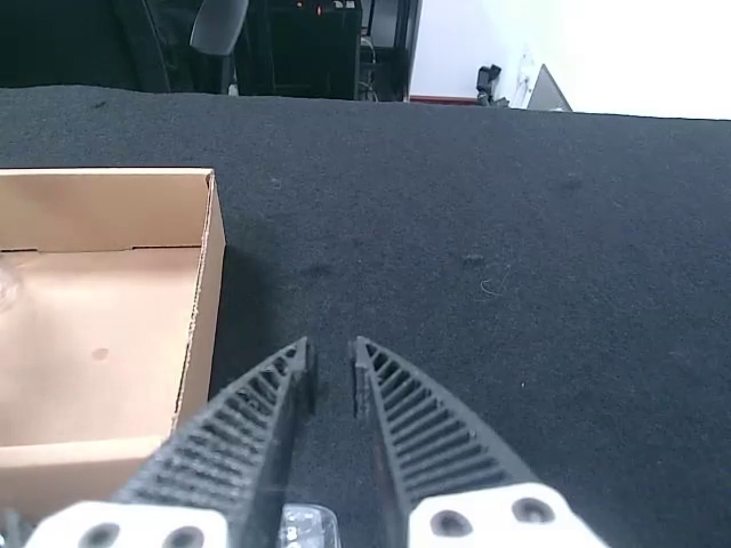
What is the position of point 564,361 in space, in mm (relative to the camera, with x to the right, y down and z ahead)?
(103, 47, 261)

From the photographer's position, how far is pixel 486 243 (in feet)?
1.029

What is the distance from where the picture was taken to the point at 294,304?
11.06 inches

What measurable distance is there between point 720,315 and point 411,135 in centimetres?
22.6

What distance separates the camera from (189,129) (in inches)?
15.17

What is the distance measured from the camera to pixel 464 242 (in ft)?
1.030

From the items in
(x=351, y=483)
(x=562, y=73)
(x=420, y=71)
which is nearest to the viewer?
(x=351, y=483)

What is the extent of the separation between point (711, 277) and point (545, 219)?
96mm

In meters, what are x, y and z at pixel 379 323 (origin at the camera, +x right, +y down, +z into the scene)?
(0.011, 0.029, 0.275)

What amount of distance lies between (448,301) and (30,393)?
21.2 cm

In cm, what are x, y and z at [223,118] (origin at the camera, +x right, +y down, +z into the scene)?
(-10.3, -11.5, 39.7)

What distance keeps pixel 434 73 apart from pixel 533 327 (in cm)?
145.0

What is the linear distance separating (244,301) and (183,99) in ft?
0.700

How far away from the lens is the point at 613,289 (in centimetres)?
29.1

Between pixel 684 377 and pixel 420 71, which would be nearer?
pixel 684 377

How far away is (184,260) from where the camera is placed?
0.991 feet

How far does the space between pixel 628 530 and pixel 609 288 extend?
0.128m

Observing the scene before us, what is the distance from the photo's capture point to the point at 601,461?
0.228 m

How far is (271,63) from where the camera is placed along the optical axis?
3.916 ft

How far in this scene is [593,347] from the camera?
0.872ft

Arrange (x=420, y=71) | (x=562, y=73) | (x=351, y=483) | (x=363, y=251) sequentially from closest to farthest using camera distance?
(x=351, y=483), (x=363, y=251), (x=562, y=73), (x=420, y=71)

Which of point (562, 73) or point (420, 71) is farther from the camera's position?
point (420, 71)
